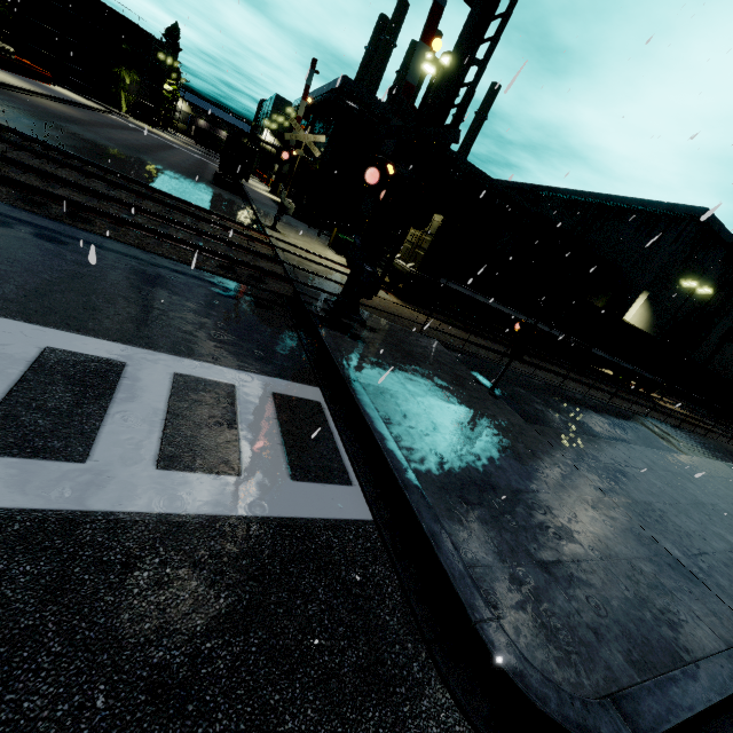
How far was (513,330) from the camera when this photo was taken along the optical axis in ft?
33.3

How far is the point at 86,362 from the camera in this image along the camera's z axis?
4.48m

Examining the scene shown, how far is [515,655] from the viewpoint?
3.20 meters

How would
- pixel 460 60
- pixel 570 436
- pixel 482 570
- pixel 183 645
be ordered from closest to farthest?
pixel 183 645
pixel 482 570
pixel 460 60
pixel 570 436

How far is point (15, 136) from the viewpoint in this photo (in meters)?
12.6

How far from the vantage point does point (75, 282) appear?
6.04m

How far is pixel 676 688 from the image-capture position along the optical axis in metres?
3.68

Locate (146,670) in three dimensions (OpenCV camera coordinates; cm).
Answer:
(-137, 189, 228)

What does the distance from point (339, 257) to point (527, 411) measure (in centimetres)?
1420

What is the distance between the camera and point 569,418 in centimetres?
1325

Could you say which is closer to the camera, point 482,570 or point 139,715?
point 139,715

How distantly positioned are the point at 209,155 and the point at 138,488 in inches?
3200

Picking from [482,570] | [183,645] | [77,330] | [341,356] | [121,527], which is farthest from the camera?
[341,356]

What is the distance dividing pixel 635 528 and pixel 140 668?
7714 millimetres

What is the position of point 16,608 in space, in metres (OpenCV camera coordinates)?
(-2.16, 1.50, 2.27)

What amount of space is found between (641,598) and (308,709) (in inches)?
186

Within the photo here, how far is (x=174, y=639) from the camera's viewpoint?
8.13ft

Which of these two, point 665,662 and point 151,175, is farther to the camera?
point 151,175

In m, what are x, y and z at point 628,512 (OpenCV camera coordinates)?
(5.08, 2.84, 7.12)

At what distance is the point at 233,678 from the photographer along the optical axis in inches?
95.8

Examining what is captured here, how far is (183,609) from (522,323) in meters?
9.64

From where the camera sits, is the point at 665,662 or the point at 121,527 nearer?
the point at 121,527

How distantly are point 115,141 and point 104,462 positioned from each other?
3013cm
